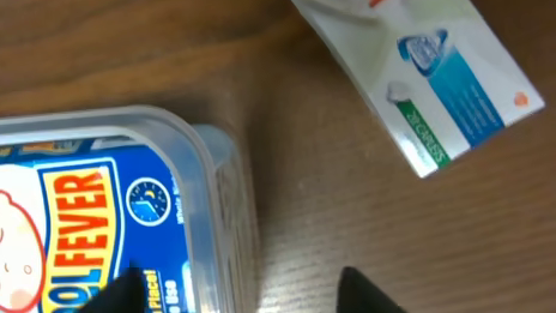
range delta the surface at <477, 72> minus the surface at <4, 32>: -1.6 in
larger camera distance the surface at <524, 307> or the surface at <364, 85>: the surface at <524, 307>
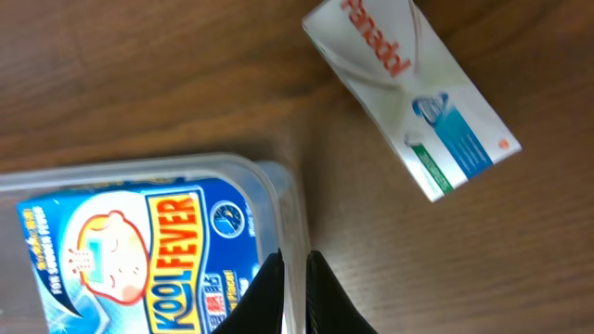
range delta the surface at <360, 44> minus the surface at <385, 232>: -1.4 in
